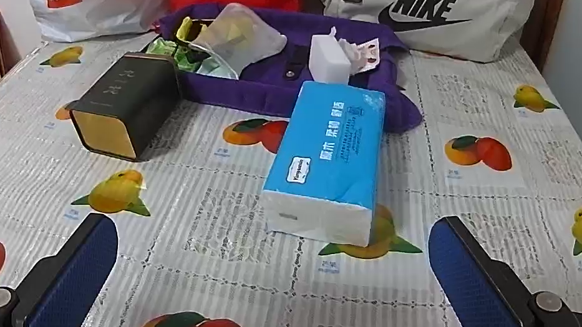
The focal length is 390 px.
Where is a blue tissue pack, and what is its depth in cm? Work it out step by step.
Position in the image: (329, 163)
Edge pixels: (277, 152), (377, 170)
Size in pixels = √((377 - 277)² + (170 - 152)²) = 102 px
Actual size ≈ 8.5 cm
Distance from the camera = focal length · actual size / size in pixels = 390 · 8.5 / 102 = 32.5 cm
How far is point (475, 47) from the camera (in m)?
0.533
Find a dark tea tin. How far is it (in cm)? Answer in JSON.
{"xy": [126, 113], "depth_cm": 37.0}
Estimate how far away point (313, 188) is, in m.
0.291
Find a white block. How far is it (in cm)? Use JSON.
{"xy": [329, 60], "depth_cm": 44.0}
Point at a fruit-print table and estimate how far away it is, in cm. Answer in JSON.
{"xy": [241, 234], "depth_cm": 32.2}
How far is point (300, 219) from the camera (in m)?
0.303
